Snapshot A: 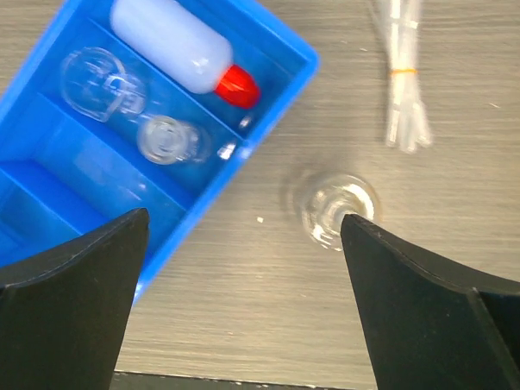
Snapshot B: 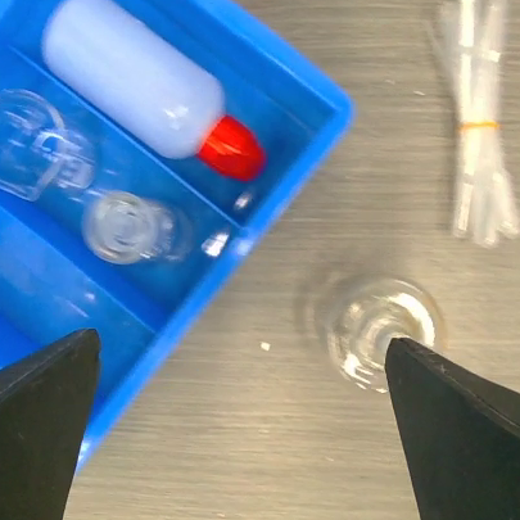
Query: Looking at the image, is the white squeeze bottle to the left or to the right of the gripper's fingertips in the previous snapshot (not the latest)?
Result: Left
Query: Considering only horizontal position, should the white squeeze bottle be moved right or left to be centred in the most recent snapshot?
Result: Right
